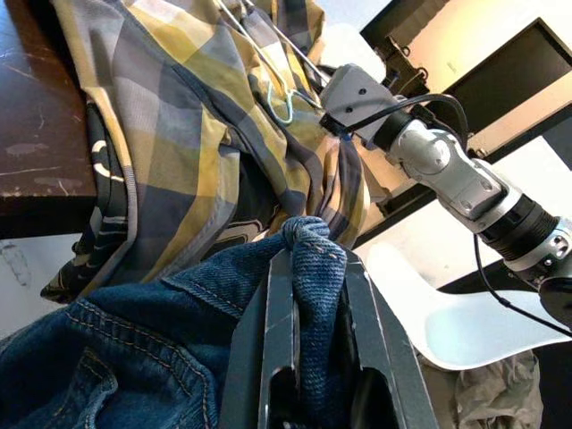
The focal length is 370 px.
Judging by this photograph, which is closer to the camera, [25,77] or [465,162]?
[25,77]

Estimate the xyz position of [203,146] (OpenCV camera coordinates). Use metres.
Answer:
(-0.063, -0.050, 0.271)

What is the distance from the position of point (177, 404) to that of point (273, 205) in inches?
9.96

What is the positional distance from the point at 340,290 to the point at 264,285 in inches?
0.65

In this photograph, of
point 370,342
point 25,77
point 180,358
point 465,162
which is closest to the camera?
point 370,342

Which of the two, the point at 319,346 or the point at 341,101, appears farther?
the point at 341,101

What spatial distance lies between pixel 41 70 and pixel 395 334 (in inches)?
11.34

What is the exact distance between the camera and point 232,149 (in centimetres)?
29.6

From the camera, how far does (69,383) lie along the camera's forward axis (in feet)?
0.396

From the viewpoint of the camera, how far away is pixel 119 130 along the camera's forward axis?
9.57 inches

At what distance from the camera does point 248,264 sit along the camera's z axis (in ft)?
0.348

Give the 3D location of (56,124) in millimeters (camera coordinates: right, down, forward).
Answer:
(-148, -57, 232)

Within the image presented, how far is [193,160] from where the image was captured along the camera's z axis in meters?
0.263

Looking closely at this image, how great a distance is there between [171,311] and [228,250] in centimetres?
2.4

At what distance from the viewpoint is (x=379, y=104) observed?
12.82 inches

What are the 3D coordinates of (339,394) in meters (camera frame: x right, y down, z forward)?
(0.010, 0.035, 0.069)

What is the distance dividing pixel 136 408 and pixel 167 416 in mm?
12

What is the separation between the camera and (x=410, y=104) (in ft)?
1.080

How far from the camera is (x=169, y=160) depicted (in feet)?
0.826

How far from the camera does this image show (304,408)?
6.7 cm

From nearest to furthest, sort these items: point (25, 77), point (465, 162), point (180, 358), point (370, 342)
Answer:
point (370, 342)
point (180, 358)
point (25, 77)
point (465, 162)

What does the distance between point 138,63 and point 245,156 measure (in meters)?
0.105

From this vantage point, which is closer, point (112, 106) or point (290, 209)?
point (112, 106)
